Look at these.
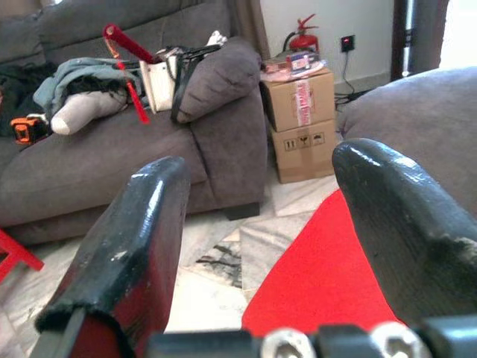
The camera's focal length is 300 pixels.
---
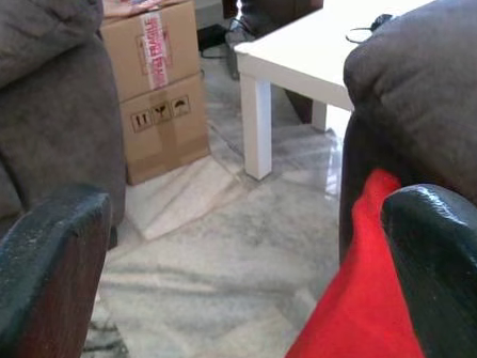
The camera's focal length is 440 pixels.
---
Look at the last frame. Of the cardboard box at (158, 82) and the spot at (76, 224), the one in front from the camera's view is the spot at (76, 224).
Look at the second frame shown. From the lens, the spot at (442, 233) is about 8.0cm away.
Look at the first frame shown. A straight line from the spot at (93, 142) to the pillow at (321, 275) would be 85.5cm long.
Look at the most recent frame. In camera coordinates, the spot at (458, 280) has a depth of 7.4cm.
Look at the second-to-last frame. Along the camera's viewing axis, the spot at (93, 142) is 95.5cm out.
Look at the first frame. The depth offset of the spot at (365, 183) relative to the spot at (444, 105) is -26.6cm.
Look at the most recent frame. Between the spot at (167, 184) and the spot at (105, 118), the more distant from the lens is the spot at (167, 184).
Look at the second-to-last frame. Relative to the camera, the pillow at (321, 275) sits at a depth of 34.8cm.
